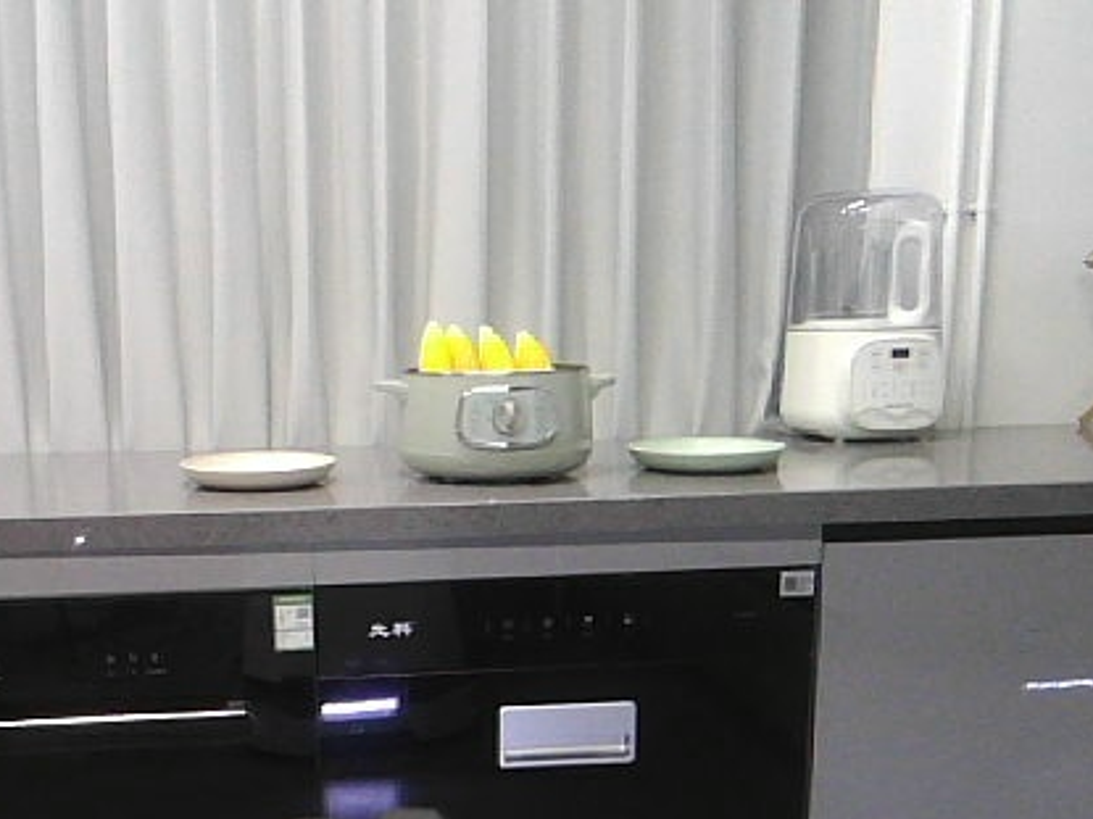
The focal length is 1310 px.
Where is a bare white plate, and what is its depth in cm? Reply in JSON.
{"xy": [262, 467], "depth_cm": 168.7}
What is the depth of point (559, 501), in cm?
145.1
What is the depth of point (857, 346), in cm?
186.9
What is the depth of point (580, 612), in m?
1.487
